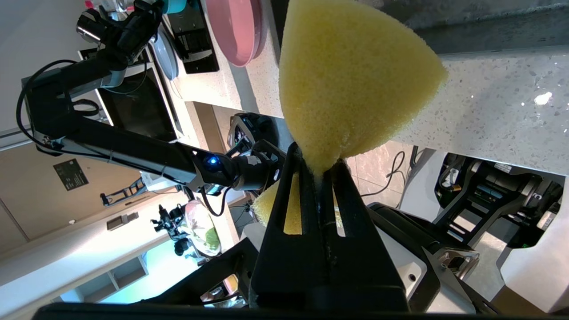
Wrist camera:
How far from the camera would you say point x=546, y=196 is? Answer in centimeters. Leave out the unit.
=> 94.8
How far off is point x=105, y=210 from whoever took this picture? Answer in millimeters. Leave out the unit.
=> 3635
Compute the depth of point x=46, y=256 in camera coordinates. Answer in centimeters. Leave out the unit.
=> 315.9
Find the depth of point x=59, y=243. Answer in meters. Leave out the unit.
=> 3.307
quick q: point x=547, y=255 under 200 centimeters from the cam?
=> yes
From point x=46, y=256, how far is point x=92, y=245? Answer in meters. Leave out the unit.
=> 0.435
